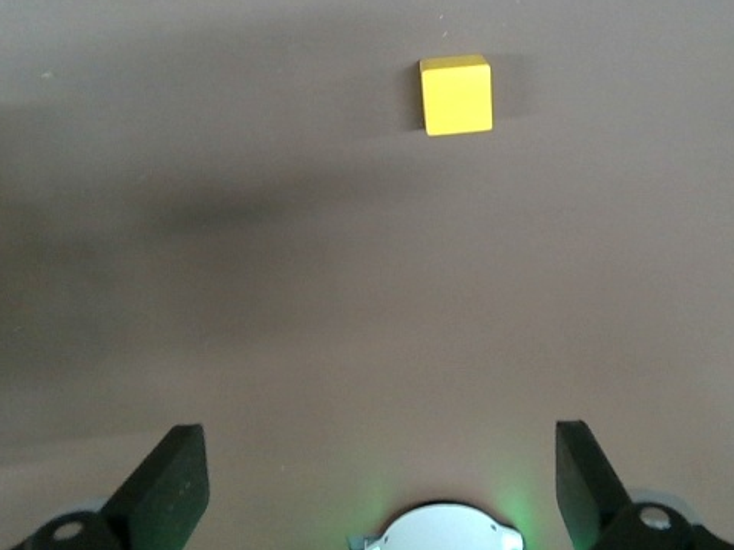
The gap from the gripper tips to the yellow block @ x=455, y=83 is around 319 millimeters.
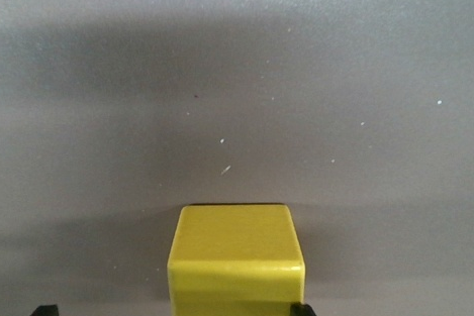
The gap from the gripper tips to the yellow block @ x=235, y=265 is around 38 millimeters.
